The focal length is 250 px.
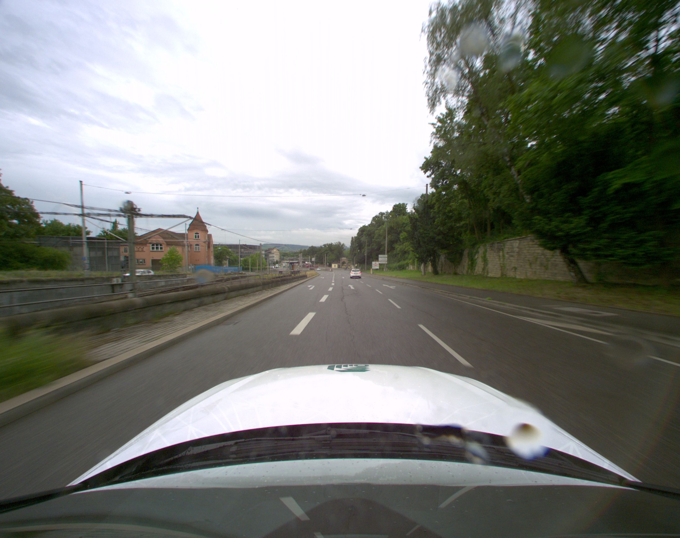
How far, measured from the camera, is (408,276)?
3141 centimetres

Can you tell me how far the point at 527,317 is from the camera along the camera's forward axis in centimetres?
754

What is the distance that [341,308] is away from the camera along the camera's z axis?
948cm

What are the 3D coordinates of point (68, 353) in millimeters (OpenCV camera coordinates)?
(-3951, 1209, 3636)

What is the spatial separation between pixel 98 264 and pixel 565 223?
234ft

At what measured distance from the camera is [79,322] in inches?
199

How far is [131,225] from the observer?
56.3 feet

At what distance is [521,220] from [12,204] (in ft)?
198

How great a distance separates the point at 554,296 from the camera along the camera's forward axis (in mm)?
10538

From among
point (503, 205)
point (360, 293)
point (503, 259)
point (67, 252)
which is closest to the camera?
point (503, 205)

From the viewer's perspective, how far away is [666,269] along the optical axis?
9590mm

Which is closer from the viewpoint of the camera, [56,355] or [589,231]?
[56,355]

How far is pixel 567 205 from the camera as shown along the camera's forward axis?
1089 centimetres

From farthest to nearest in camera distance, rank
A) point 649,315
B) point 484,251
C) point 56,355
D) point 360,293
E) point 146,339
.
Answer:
1. point 484,251
2. point 360,293
3. point 649,315
4. point 146,339
5. point 56,355

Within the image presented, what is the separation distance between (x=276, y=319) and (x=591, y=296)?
39.7ft

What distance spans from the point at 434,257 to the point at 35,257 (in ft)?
176

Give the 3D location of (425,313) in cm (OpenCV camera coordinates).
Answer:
(265, 149, 839)

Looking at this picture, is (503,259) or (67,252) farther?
(67,252)

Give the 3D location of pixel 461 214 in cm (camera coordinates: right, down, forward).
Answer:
(1101, -490, 2396)

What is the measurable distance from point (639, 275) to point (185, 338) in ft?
59.3

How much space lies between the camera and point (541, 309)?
8081 millimetres

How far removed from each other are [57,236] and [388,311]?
62.4 metres

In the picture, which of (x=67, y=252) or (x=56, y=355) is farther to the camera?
(x=67, y=252)
